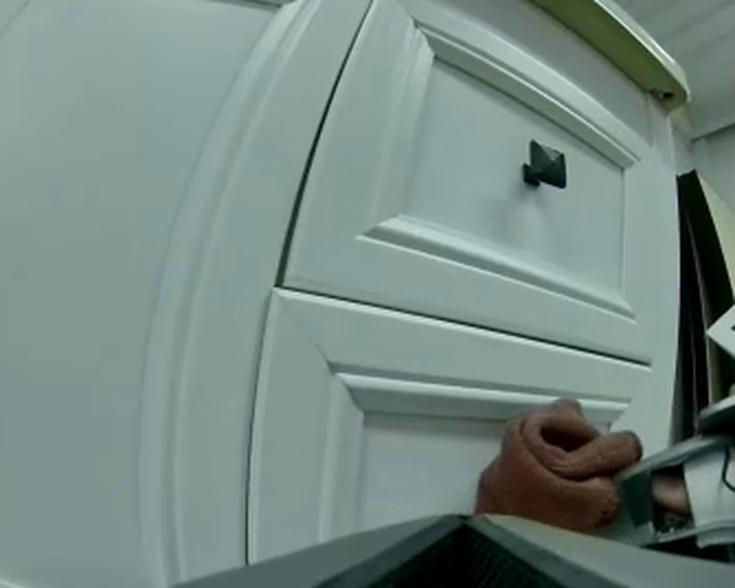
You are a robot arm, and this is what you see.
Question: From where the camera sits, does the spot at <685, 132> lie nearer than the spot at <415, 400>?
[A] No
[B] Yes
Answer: A

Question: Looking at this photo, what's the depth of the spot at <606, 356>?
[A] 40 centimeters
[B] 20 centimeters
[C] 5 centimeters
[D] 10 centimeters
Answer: B

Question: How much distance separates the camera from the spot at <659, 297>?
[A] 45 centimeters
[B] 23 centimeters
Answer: B

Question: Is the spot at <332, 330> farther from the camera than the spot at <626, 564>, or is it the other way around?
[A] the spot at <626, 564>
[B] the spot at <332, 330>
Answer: B

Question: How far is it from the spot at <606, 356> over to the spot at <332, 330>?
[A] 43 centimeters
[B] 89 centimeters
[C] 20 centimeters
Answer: C

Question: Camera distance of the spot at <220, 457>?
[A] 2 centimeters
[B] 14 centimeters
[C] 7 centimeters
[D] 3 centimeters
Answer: B

